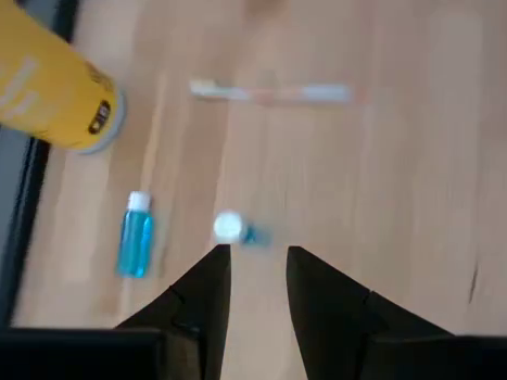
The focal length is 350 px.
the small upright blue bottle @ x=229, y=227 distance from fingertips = 15.9 cm
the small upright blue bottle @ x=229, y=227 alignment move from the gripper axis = 0.7 cm to the left, 5.7 cm down
